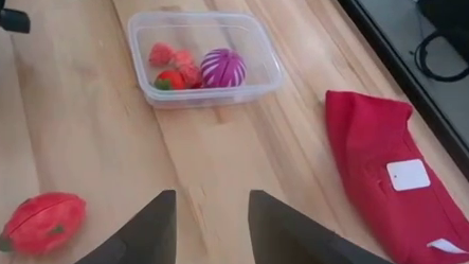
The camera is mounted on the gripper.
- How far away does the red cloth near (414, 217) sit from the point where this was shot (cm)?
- Around 39.8 cm.
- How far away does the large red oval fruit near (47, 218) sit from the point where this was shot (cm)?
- Around 28.1 cm.
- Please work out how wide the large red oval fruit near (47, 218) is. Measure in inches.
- Best guess: 2.3 in.
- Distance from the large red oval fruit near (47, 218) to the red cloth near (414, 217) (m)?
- It's about 0.401 m.
